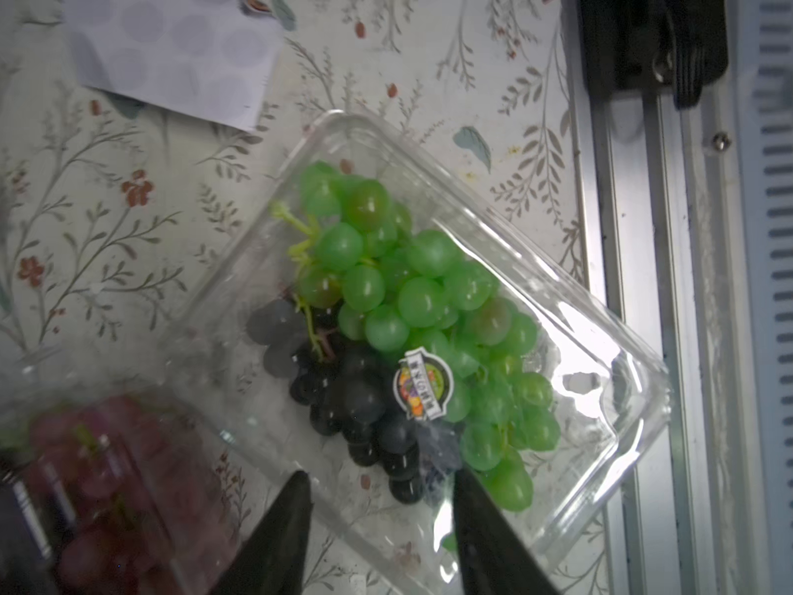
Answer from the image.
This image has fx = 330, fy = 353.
Left or right of the claw is the small round printed sticker at (422, 382)? right
Along the gripper's pointing direction, how far is the fingertip plane from the small round printed sticker at (422, 382) in cm? A rough figure will do. Don't use digits. three centimetres
